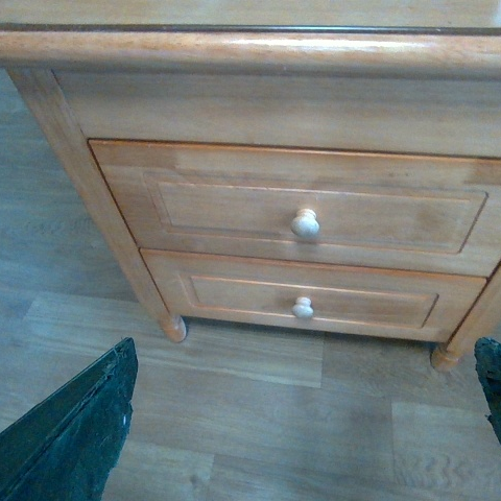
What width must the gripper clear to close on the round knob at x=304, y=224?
around 2.3 cm

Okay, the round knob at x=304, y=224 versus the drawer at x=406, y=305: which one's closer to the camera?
the round knob

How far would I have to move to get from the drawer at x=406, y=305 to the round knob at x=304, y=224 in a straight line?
around 18.9 cm

